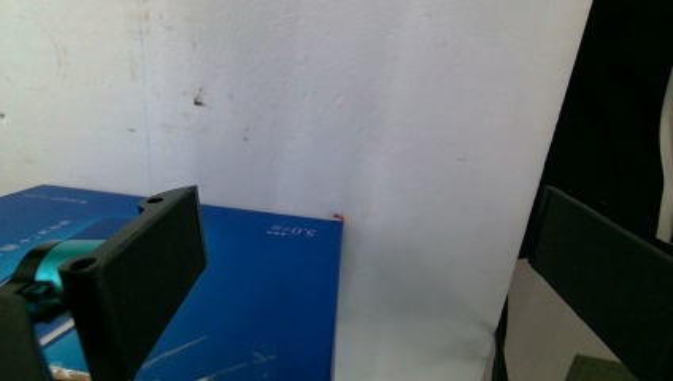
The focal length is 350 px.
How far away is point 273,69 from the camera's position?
242mm

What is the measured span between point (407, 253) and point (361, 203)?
5.7 centimetres

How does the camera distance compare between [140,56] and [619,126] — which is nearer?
[140,56]

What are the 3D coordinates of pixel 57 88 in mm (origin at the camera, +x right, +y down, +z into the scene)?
(-207, -76, 253)

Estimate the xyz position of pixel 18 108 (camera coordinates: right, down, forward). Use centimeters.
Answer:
(-24.1, -6.2, 25.9)

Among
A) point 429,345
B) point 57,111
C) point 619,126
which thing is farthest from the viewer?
point 619,126

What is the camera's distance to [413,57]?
235 mm

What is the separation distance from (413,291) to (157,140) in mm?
237

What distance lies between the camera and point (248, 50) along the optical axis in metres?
0.239

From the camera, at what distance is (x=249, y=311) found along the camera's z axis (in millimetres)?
160

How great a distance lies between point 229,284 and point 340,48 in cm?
16.8

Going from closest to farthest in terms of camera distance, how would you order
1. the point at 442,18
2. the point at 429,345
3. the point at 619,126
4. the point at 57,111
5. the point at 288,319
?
the point at 288,319 → the point at 442,18 → the point at 57,111 → the point at 429,345 → the point at 619,126

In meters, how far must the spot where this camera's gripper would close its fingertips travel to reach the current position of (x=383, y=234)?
0.166

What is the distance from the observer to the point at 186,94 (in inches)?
9.82

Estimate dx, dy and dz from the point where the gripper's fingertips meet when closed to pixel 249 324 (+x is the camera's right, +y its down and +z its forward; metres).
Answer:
(-0.048, 0.052, 0.038)

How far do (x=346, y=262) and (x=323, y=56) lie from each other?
0.160 metres

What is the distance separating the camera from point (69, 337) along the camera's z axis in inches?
4.35

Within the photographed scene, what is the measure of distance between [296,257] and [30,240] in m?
0.148

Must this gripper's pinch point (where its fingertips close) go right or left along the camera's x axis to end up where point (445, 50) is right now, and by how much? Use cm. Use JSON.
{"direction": "right", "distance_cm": 6.4}

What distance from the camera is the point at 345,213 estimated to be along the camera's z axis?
0.271 meters

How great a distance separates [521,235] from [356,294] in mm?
141

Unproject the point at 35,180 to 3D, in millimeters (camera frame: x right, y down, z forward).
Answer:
(-243, -9, 276)

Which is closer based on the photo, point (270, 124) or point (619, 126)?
point (270, 124)

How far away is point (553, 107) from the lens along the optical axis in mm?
241

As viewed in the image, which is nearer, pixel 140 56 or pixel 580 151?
pixel 140 56

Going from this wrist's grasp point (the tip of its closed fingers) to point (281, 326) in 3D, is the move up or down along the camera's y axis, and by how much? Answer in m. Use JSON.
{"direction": "down", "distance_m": 0.053}

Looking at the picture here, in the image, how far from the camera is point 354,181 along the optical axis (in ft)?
0.864
